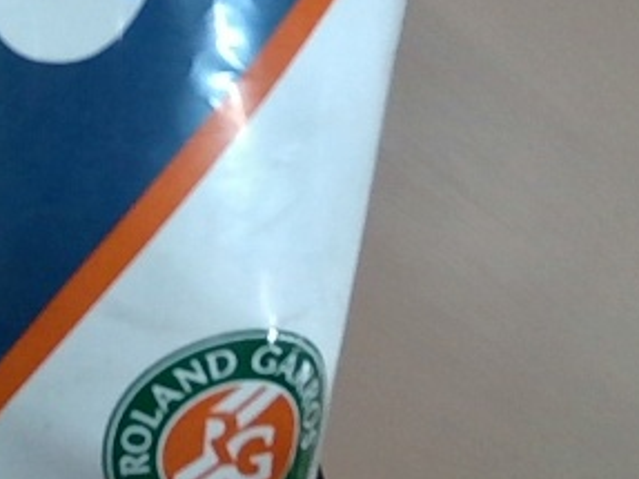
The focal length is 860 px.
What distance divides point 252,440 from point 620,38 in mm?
207

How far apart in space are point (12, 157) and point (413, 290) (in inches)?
7.88

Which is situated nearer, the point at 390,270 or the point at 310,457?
the point at 310,457

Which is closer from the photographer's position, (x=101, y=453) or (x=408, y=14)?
(x=101, y=453)

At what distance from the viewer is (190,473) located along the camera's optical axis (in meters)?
0.107

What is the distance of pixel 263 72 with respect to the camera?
0.301ft

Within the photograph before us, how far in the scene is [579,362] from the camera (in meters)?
0.300

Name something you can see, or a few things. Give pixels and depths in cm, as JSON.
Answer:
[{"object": "can", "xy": [152, 139], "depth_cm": 9.1}]

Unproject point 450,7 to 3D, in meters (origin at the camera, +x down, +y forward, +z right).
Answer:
(-0.068, 0.255, 0.038)

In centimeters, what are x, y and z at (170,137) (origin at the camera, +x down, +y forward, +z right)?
(-1.1, 9.1, -1.6)

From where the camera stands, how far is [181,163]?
0.092 meters

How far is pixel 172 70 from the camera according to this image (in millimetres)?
88

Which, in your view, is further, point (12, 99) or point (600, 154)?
point (600, 154)

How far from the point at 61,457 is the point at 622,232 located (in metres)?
0.227

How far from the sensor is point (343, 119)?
0.327ft

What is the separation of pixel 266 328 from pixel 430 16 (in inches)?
6.80

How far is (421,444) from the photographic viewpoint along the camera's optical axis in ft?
0.969

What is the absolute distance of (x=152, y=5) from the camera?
0.085m
